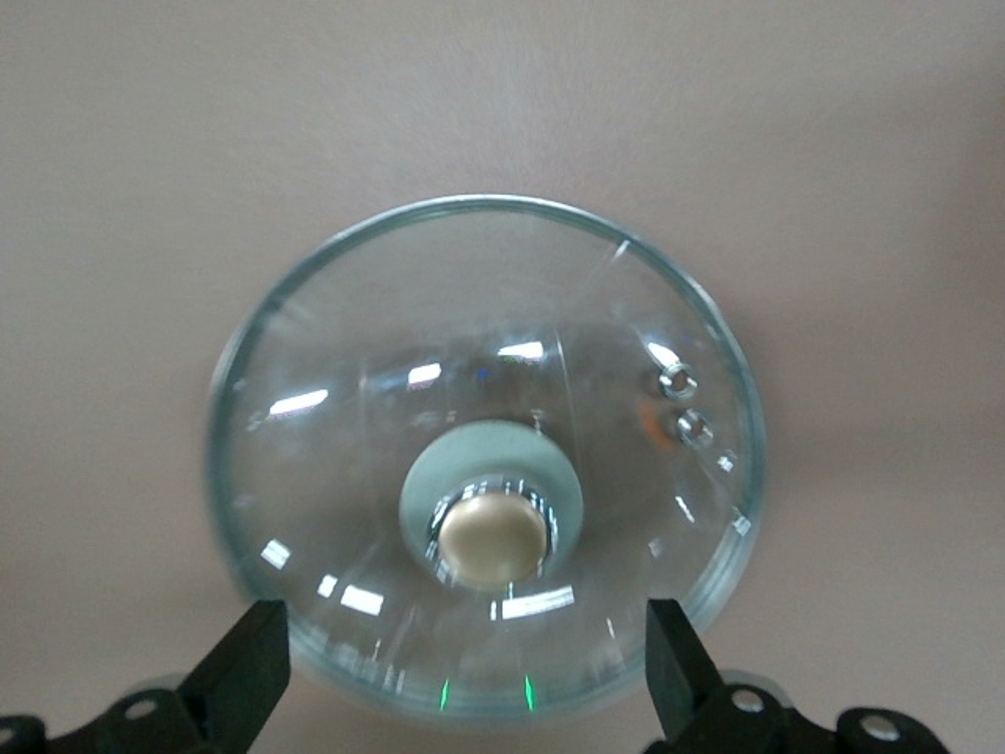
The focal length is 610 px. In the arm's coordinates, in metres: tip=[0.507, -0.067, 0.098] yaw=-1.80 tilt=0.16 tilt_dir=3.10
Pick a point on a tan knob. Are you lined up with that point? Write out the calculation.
Tan knob: pixel (493, 534)
Where the gripper would land: (472, 537)
Error right in the picture ≈ 0.007 m
Error up in the picture ≈ 0.000 m
Picture right, in the arm's axes = (cos(yaw), sin(yaw)) = (cos(-1.80), sin(-1.80)) = (-0.227, -0.974)
Picture up, in the arm's axes = (-sin(yaw), cos(yaw)) = (0.974, -0.227)
Move = error right × picture right + error up × picture up = 0.007 × (-0.227, -0.974) + 0.000 × (0.974, -0.227) = (-0.002, -0.007) m
Goal = tip + move = (0.507, -0.067) + (-0.002, -0.007) = (0.505, -0.074) m
Length of the move = √((-0.002)² + (-0.007)²) = 0.007 m
Lined up (within 0.02 m)? 0.007 < 0.02, so yes
